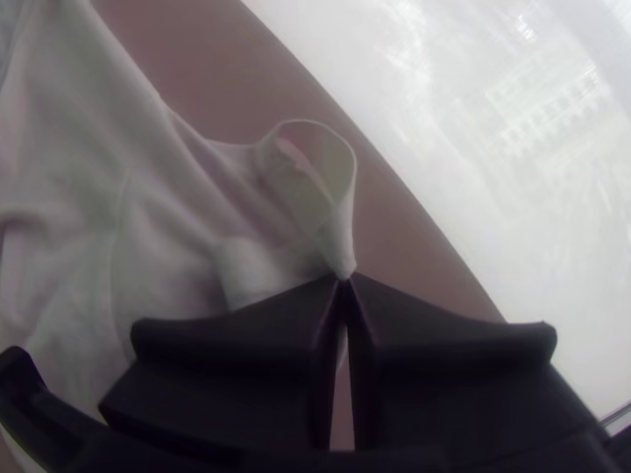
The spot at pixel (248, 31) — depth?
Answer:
approx. 19.4 cm
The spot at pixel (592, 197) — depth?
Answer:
approx. 24.5 cm
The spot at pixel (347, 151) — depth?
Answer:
approx. 18.7 cm
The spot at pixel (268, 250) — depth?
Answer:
approx. 16.2 cm
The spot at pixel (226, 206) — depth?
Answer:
approx. 16.7 cm
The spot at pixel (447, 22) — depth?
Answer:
approx. 26.0 cm
